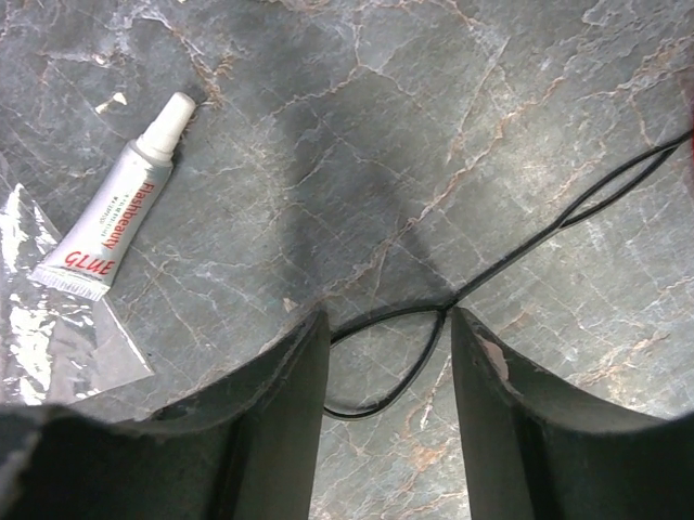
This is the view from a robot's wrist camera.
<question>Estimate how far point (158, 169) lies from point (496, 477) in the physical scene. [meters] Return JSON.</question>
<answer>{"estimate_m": 0.111}</answer>
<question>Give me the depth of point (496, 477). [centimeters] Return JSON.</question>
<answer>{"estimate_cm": 8.4}</answer>
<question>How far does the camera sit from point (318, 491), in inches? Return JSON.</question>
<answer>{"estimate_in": 7.1}</answer>
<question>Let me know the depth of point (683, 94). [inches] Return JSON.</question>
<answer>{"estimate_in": 4.8}</answer>
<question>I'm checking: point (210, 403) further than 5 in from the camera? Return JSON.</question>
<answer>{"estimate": false}</answer>
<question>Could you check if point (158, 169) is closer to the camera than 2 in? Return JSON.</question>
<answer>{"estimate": false}</answer>
